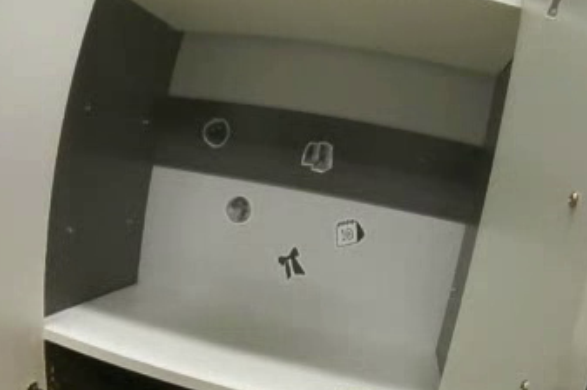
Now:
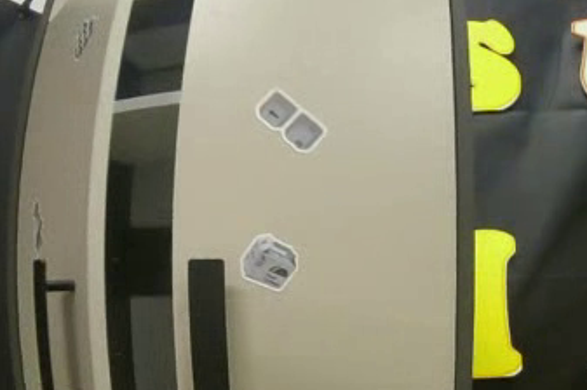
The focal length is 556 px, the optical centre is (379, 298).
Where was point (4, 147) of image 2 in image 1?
hidden
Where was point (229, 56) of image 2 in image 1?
moved
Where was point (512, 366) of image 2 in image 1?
hidden
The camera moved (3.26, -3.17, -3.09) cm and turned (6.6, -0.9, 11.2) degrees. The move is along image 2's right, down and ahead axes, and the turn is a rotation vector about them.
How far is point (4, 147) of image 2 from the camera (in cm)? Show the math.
Same point in image 1: hidden, so can't triangulate
Depth by eye ≈ 85.6 cm
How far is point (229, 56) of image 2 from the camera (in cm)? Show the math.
Same point in image 1: it moved, so can't triangulate
Depth by eye ≈ 39.4 cm
